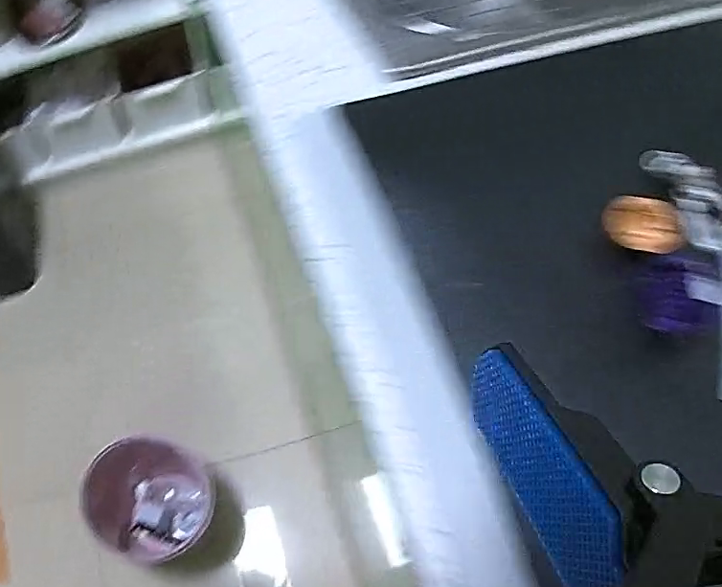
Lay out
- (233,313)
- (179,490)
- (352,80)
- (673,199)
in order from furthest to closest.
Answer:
1. (233,313)
2. (179,490)
3. (352,80)
4. (673,199)

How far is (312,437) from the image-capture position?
42.86 inches

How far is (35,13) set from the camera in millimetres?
988

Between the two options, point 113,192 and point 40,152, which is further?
point 113,192

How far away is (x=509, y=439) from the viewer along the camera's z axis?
10.6cm

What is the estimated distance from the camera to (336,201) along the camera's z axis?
32.4 cm

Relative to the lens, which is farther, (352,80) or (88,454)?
(88,454)

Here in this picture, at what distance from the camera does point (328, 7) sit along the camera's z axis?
41.5cm

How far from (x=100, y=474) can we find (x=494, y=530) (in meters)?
0.811

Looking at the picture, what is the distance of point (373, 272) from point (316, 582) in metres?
0.839

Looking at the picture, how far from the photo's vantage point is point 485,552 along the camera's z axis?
23.7cm

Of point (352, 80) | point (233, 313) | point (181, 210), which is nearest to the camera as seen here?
point (352, 80)

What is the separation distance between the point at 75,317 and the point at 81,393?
0.616 ft

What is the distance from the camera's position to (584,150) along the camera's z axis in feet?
1.132

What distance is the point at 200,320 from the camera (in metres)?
1.201

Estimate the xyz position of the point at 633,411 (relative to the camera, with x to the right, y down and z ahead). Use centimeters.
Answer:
(13.6, 6.1, 26.6)

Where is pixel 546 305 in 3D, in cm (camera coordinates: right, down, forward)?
(9.6, 0.9, 29.3)

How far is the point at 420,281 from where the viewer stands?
301 millimetres

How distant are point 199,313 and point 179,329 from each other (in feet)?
0.180

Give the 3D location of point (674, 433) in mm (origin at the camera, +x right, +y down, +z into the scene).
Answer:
(159, 74, 260)

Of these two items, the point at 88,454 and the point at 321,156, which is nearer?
the point at 321,156

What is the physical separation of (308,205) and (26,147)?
47.22 inches

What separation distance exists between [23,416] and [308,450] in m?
0.595
